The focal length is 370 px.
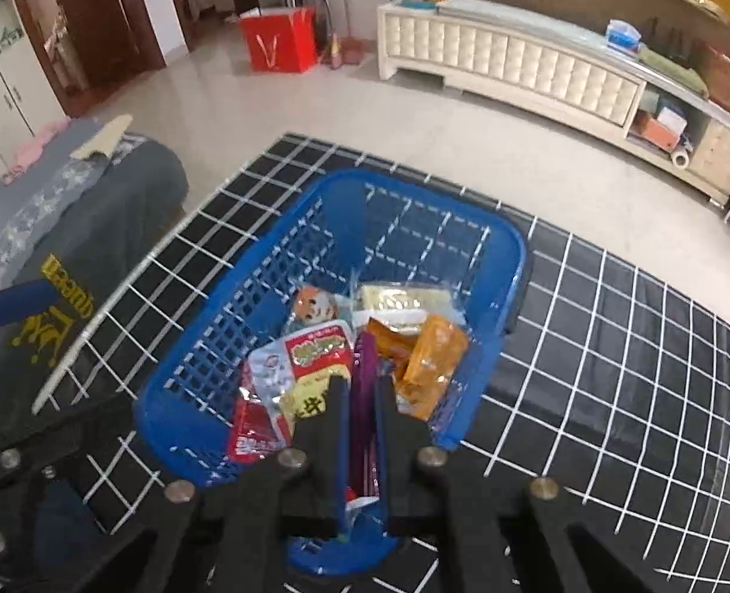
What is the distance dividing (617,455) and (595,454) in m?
0.025

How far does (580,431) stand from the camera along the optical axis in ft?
0.861

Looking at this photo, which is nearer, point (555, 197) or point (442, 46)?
point (555, 197)

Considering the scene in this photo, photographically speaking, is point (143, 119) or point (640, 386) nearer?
point (640, 386)

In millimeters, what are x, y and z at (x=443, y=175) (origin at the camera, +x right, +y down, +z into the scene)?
(251, -383, 1093)

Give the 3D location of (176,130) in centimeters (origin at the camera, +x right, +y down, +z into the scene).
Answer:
(-87.8, -77.2, 140.9)

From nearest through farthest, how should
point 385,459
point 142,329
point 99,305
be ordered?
point 385,459, point 142,329, point 99,305

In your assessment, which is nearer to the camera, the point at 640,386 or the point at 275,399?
the point at 275,399

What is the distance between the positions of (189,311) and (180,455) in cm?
20.0

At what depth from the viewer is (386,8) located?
116.8cm

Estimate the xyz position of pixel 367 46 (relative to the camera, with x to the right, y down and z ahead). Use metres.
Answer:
(0.016, -1.354, 1.643)

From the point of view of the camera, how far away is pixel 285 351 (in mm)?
258

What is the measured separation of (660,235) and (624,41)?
2.392ft

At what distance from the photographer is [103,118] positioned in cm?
169.1

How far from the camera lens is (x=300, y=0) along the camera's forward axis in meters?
1.423

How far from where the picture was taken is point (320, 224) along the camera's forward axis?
11.42 inches

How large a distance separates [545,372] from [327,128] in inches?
49.07

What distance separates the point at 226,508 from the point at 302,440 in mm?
28

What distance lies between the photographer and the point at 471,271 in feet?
0.976

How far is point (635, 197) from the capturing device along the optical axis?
1.012 m

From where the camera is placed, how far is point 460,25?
1.085 metres

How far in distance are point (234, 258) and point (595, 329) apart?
392 millimetres

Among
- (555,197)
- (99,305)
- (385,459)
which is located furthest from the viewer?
(555,197)
